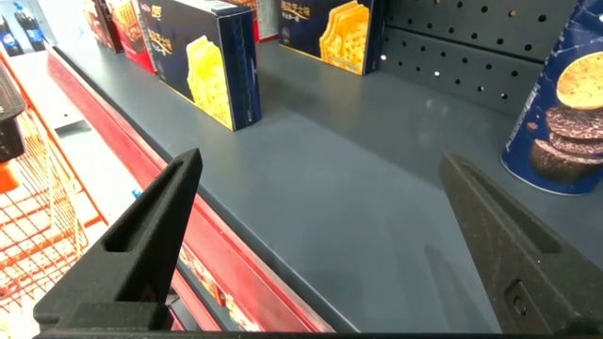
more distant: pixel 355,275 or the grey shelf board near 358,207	The grey shelf board near 358,207.
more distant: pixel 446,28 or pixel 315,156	Pixel 446,28.
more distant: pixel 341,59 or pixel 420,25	Pixel 341,59.
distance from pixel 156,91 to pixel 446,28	0.32 m.
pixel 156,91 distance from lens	0.35 m.
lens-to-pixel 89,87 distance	0.36 m.
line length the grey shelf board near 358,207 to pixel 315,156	0.06 m.
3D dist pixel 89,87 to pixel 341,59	0.30 m.
